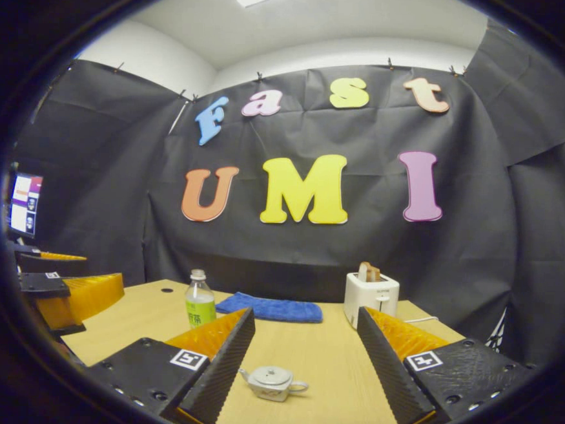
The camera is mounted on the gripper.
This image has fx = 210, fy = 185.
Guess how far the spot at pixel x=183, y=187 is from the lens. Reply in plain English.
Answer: The estimated depth of the spot at pixel x=183, y=187 from the camera is 40.3 inches.
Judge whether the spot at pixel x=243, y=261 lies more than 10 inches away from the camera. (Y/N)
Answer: Y
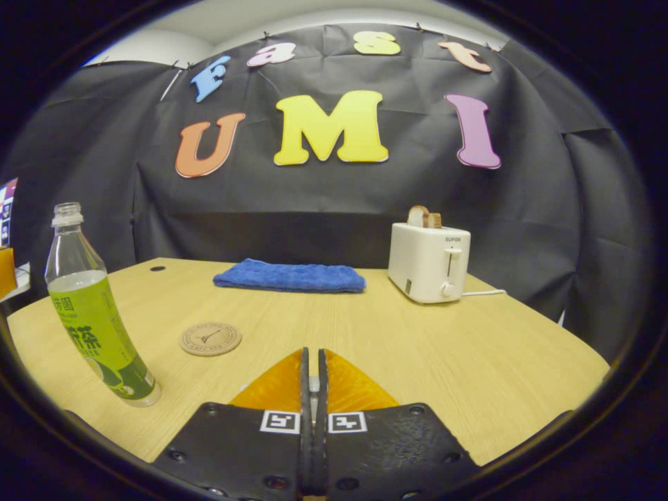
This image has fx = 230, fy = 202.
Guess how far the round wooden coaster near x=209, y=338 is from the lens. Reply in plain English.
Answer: The estimated depth of the round wooden coaster near x=209, y=338 from the camera is 9.8 inches.
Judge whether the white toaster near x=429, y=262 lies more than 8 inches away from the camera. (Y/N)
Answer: Y
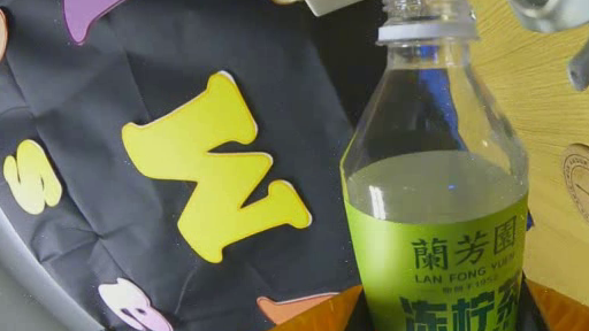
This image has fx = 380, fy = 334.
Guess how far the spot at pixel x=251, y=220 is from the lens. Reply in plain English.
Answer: The estimated depth of the spot at pixel x=251, y=220 from the camera is 27.8 inches.
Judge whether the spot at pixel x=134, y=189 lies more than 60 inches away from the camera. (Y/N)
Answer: N
